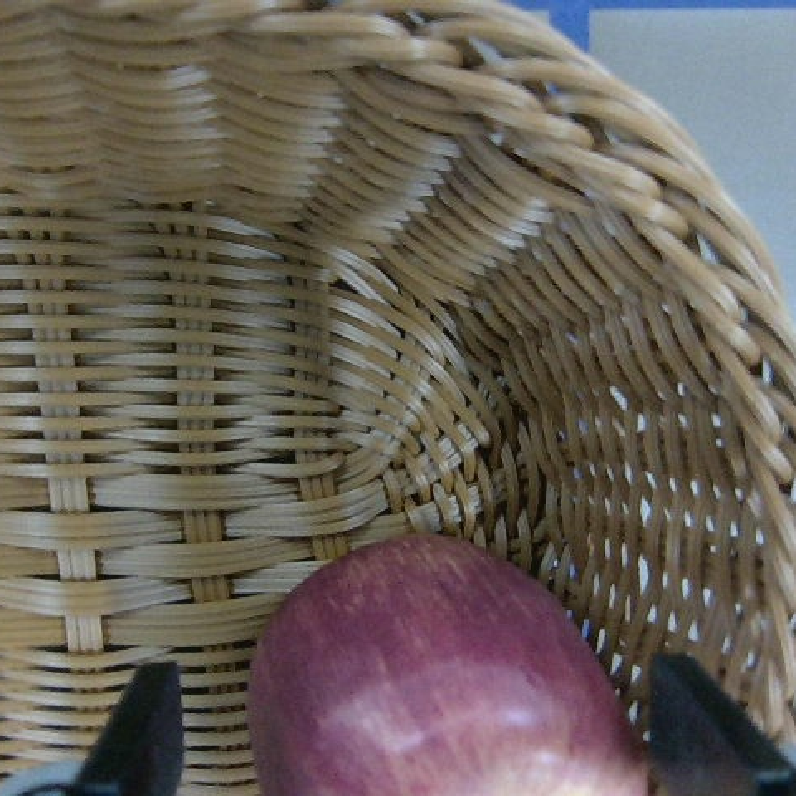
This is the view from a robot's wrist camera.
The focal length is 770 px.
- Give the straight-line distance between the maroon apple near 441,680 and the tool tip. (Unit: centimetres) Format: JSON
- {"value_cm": 2.5}
